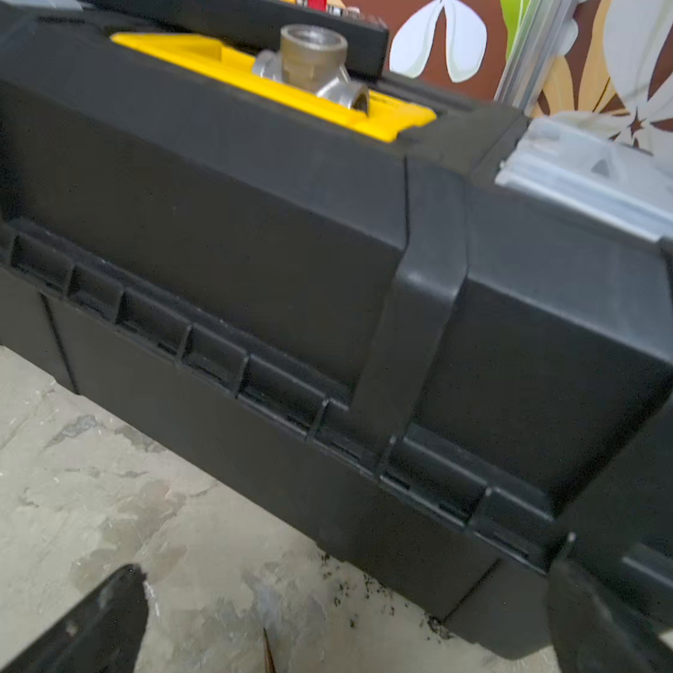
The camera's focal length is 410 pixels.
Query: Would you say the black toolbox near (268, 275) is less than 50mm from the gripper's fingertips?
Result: No.
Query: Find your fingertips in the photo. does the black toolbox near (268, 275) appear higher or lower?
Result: Higher.
